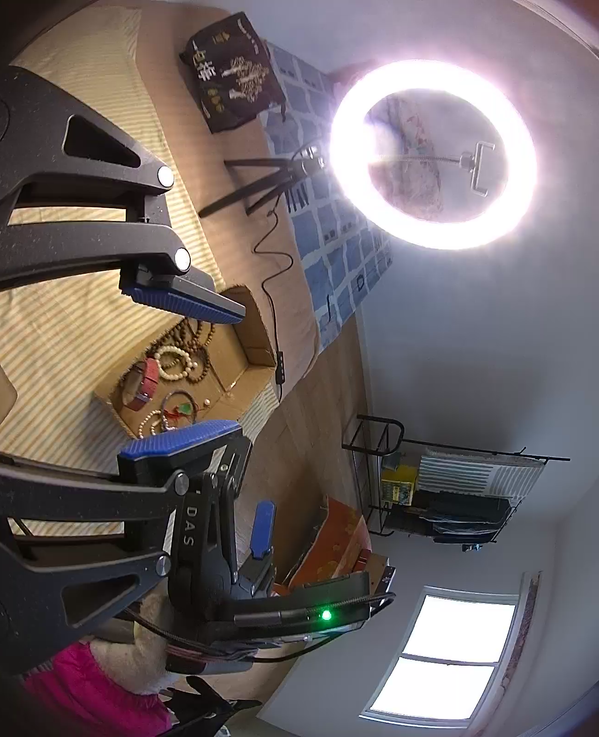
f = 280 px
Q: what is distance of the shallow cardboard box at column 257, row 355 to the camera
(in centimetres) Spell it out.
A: Forty-nine centimetres
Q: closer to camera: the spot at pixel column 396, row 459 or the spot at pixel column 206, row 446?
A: The spot at pixel column 206, row 446
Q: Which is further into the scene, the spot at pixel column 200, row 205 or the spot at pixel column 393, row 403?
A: The spot at pixel column 393, row 403
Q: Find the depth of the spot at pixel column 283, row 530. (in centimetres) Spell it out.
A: One hundred thirty-four centimetres
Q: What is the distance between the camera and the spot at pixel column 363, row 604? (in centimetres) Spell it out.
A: Ten centimetres
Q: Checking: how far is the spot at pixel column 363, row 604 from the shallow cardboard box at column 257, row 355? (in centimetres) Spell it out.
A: Forty-three centimetres
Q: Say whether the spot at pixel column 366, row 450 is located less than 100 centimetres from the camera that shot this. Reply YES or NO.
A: NO
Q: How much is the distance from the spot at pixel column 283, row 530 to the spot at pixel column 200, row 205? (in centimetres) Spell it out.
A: One hundred forty-eight centimetres
